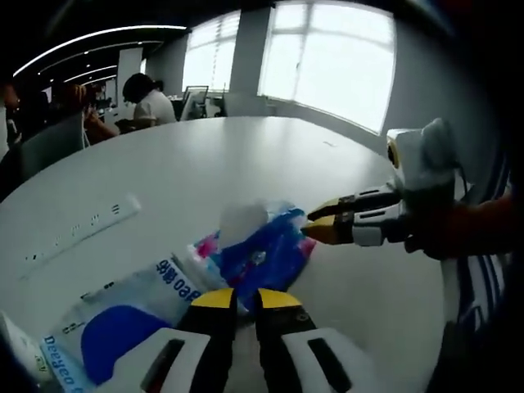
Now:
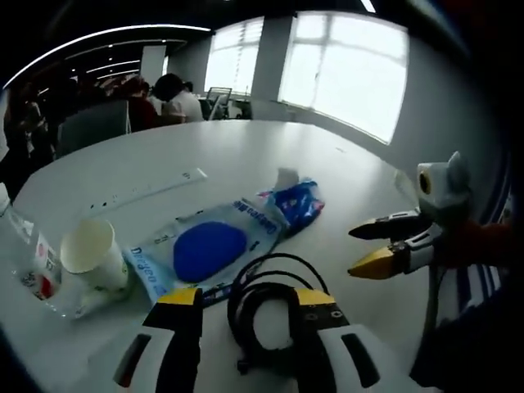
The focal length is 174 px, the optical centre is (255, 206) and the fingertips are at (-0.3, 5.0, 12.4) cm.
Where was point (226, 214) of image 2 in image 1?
[145, 288]
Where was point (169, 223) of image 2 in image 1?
[75, 305]
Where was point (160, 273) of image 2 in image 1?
[77, 371]
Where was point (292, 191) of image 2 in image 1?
[257, 238]
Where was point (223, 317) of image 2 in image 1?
out of view
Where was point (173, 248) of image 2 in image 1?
[81, 341]
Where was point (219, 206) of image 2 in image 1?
[137, 274]
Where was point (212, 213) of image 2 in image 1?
[126, 286]
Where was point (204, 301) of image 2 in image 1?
out of view
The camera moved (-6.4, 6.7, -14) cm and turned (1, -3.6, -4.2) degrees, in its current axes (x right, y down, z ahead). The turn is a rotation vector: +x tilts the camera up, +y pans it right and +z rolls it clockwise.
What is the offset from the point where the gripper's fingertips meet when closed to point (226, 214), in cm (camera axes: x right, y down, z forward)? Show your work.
Same point in image 1: (145, 288)
Lens distortion: too large to triangulate
Estimated depth: about 28.4 cm
Right of the camera = (x - centre x) * depth / focal length = (226 - 255) * 28.4 / 174 = -4.7 cm
Down from the camera = (y - centre y) * depth / focal length = (214 - 206) * 28.4 / 174 = 1.3 cm
From the fingertips = (right, down, depth) - fingertips = (-4.7, 1.3, 28.4) - (-0.3, 5.0, 12.4) = (-4.4, -3.7, 16.0) cm
Between the fingers? no
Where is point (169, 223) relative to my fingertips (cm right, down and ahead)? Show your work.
Same point in image 1: (75, 305)
Lens distortion: too large to triangulate
Estimated depth: about 25.2 cm
Right of the camera: about -13.6 cm
Down from the camera: about 2.7 cm
From the fingertips = (right, down, depth) - fingertips = (-13.6, 2.7, 25.2) - (-0.3, 5.0, 12.4) = (-13.3, -2.3, 12.8) cm
Between the fingers? no
